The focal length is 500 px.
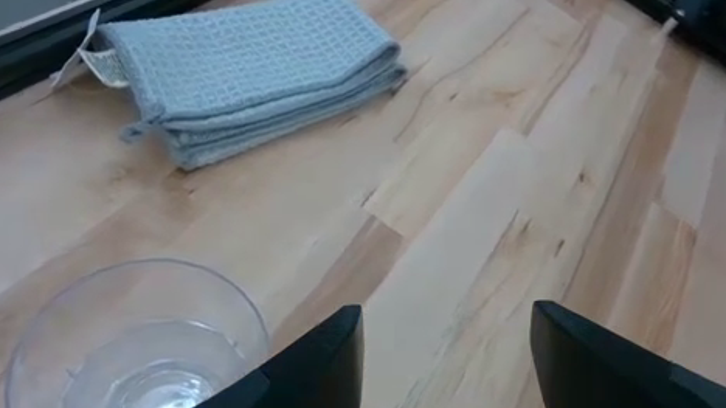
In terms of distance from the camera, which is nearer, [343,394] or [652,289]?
[343,394]

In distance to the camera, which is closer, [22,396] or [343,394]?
[343,394]

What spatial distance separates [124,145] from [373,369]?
188mm

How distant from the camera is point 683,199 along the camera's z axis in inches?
15.68

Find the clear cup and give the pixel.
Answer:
(131, 348)

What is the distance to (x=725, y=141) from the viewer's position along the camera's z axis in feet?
1.53

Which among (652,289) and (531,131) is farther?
(531,131)

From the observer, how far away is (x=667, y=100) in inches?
18.95

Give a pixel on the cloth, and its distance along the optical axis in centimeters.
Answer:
(247, 69), 33.5 centimeters

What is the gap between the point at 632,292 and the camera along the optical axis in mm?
326

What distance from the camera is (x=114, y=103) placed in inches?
12.26

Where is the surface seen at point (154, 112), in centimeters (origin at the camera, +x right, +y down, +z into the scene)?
(-11.2, -4.9, 28.2)

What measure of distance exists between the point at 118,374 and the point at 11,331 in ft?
0.16

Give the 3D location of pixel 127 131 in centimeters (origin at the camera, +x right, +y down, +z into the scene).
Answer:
(-12.1, -3.7, 27.2)

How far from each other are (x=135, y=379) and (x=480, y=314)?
18.2cm

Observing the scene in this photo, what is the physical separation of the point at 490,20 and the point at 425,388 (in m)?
0.36

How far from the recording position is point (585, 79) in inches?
18.20

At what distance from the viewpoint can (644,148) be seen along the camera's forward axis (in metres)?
0.42

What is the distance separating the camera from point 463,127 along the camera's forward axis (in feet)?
1.24
